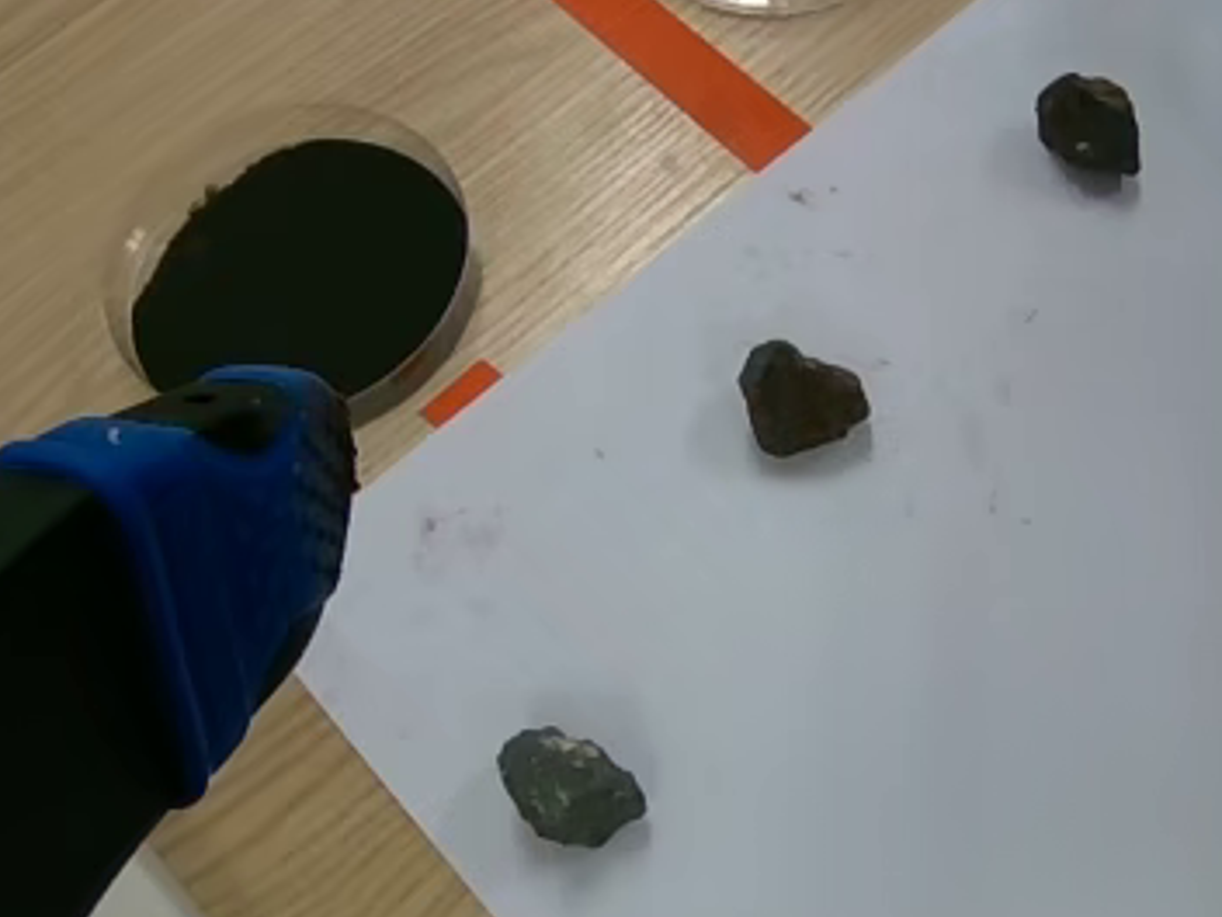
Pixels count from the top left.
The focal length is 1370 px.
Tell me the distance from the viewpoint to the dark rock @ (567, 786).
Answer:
260 mm from the camera.
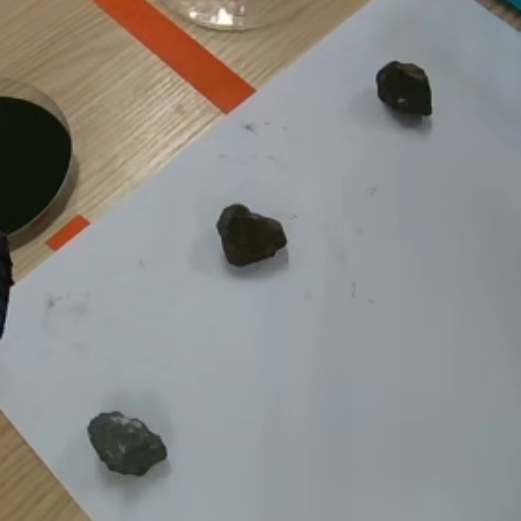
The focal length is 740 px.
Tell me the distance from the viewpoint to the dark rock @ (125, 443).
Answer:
260 mm from the camera.
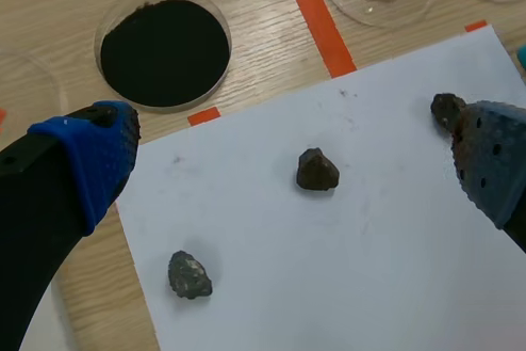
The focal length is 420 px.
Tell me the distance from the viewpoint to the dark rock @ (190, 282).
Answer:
223 mm from the camera.
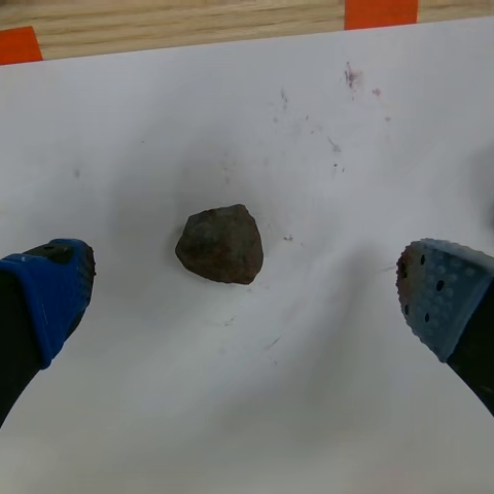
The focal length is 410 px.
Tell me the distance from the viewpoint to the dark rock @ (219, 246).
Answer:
110 mm from the camera.
